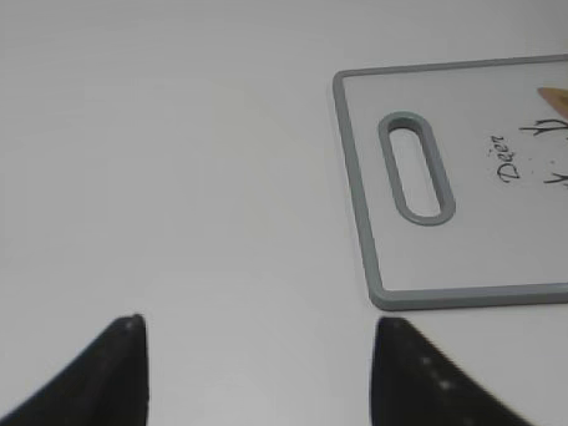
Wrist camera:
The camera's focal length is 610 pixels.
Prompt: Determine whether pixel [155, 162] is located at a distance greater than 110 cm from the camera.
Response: no

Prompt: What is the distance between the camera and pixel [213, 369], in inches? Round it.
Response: The depth is 14 in.

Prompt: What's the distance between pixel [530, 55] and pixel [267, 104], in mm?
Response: My estimate is 223 mm.

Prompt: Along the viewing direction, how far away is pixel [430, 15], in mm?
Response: That's 563 mm.

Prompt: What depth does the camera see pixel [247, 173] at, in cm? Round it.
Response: Pixel [247, 173] sits about 44 cm away.

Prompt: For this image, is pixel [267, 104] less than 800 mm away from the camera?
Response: yes

